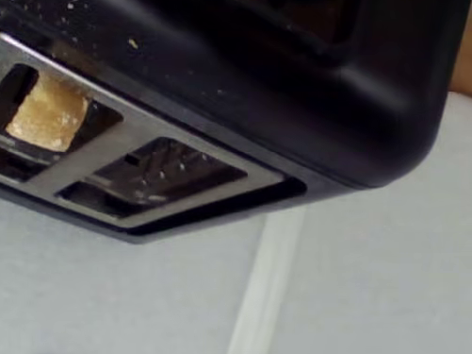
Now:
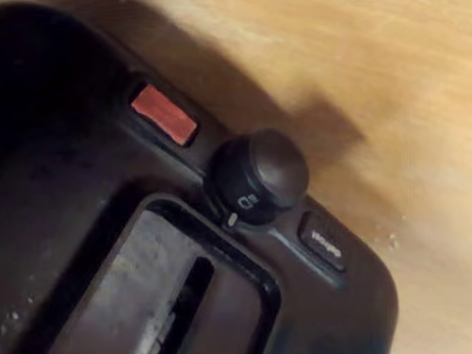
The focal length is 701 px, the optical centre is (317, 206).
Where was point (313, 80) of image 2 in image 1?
out of view
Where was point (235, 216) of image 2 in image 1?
out of view
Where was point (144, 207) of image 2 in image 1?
out of view
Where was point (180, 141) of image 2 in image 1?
out of view
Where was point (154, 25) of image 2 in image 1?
out of view
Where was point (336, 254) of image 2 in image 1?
out of view
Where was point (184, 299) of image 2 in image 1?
out of view
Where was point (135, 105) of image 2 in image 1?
out of view
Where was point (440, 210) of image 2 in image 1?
out of view
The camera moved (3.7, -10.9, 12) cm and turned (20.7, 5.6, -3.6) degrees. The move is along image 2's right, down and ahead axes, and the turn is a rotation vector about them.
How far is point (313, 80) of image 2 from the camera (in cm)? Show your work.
Match in image 1: out of view, so can't triangulate
Depth by eye ~ 30.4 cm
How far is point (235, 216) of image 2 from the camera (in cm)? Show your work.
Match in image 1: out of view, so can't triangulate
Depth by eye ~ 27.1 cm
